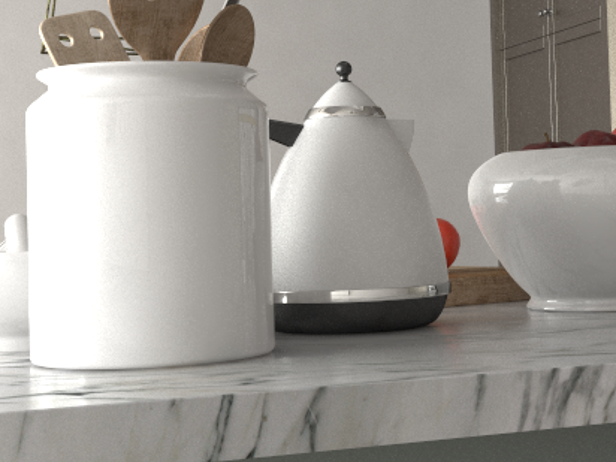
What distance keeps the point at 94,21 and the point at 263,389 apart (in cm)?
40

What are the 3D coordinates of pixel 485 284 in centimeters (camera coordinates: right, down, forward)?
(19, 6, 141)

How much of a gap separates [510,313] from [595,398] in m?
0.44

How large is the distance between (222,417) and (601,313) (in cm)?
56

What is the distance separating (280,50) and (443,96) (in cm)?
84

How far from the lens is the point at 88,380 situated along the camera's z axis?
2.84 feet

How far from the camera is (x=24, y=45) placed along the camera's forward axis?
5.99 metres

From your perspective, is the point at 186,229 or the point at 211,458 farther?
the point at 186,229

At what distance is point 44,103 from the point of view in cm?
94

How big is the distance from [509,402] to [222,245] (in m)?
0.24

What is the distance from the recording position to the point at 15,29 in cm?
598

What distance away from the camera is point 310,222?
1108mm

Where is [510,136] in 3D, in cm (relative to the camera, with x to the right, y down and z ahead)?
(83, -38, 537)

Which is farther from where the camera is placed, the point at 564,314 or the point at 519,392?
the point at 564,314

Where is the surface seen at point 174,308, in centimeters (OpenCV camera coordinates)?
(-9, 5, 92)

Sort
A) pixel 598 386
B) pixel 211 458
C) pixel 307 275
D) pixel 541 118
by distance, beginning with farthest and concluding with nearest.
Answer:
pixel 541 118 > pixel 307 275 > pixel 598 386 > pixel 211 458

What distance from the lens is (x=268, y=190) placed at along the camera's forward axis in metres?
0.98

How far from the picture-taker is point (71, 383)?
0.85 meters

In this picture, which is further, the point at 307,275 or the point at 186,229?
the point at 307,275

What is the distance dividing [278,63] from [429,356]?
544 cm

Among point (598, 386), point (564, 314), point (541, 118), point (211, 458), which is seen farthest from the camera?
point (541, 118)

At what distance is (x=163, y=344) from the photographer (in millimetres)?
913

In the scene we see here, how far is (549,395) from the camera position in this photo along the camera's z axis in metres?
0.82
